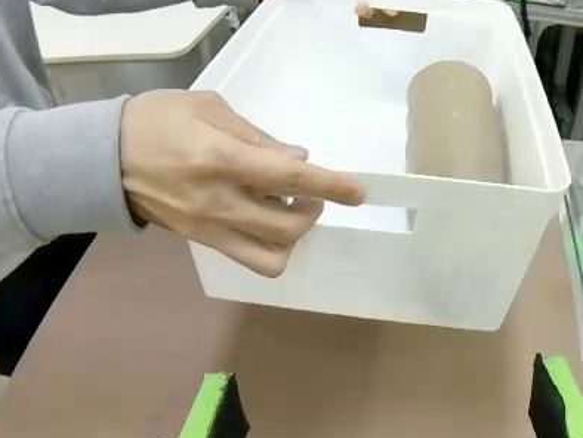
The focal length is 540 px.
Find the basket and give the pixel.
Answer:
(381, 261)

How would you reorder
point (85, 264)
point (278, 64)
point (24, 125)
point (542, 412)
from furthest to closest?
point (85, 264)
point (278, 64)
point (24, 125)
point (542, 412)

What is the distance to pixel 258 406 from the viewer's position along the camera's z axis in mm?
494

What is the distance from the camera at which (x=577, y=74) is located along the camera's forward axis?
7.171 feet

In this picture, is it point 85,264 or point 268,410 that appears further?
point 85,264

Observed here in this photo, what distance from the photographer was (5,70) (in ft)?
1.82

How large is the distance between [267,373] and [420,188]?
0.995ft

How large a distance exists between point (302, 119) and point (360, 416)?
31.2cm

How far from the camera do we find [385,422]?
0.47 metres

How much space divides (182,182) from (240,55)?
215 mm

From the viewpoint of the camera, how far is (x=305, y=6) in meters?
0.56

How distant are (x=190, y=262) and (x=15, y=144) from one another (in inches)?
14.77

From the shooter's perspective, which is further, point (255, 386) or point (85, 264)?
point (85, 264)

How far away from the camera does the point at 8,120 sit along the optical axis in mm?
291

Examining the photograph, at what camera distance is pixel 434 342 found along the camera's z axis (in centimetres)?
53.0

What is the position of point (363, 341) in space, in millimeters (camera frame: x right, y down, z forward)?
(73, 126, 542)

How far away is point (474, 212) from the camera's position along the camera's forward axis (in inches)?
11.71

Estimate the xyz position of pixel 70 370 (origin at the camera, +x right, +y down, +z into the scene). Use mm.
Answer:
(-241, 162, 534)
